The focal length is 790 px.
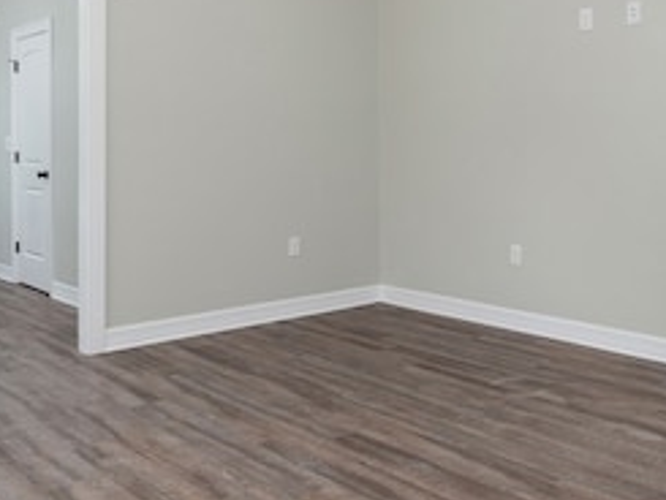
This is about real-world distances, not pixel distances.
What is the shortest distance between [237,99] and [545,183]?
2063 millimetres

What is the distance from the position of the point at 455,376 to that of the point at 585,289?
3.56ft

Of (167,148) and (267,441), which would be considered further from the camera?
(167,148)

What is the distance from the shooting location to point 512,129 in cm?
504

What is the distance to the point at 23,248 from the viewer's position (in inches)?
278

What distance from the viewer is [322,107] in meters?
5.65

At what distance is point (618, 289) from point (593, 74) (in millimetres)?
1270

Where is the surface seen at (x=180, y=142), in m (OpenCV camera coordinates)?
(-0.92, -0.69, 5.01)

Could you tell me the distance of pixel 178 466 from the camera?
10.5ft

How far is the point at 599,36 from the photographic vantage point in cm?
444

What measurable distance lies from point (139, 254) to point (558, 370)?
2513mm

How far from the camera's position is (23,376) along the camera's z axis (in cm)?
443

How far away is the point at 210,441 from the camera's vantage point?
3436 mm

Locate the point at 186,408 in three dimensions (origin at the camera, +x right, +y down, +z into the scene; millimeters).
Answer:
(-643, 699, 3840)

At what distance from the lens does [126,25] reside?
4704 mm

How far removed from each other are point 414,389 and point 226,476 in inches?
47.7

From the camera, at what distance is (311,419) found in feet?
12.0

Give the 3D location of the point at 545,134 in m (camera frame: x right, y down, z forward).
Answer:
(1.35, -0.73, 4.83)

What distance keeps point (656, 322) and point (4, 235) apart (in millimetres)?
5669
